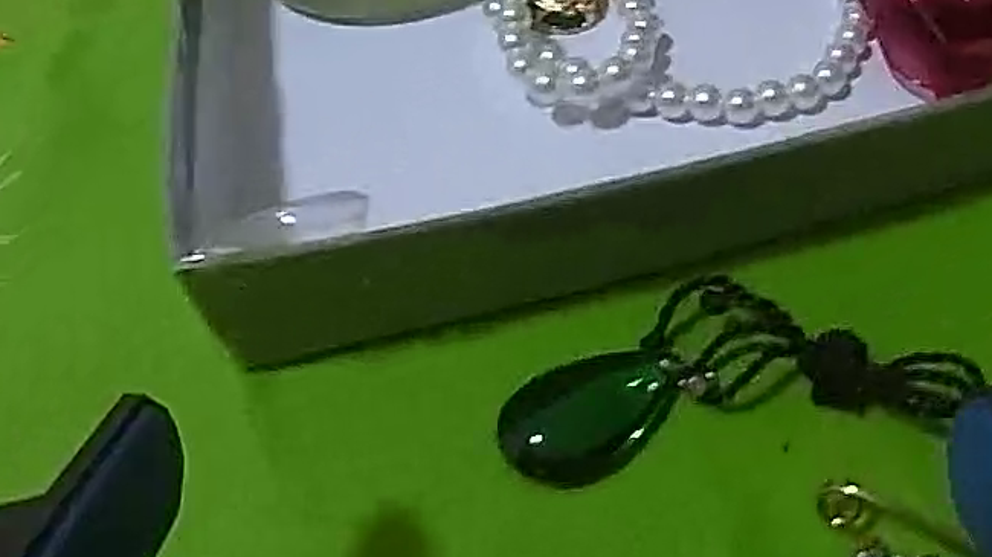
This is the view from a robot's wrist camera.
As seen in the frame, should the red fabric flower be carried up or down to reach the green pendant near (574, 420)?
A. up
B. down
B. down
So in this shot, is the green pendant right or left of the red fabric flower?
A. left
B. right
A. left
